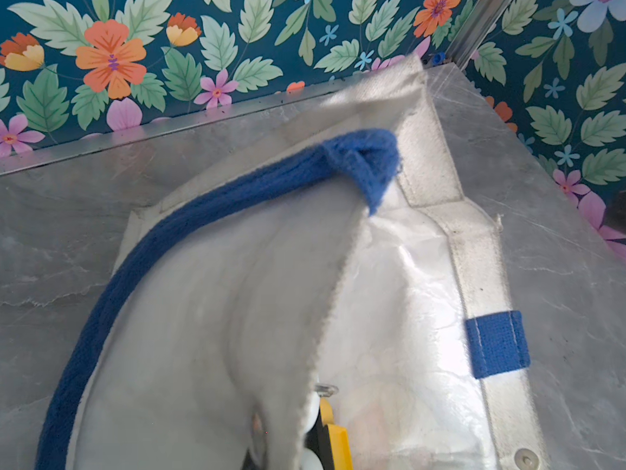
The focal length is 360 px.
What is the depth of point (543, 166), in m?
0.645
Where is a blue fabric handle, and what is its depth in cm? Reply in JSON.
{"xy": [499, 352], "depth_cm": 25.0}
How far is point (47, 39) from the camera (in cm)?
34.9
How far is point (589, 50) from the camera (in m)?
0.540
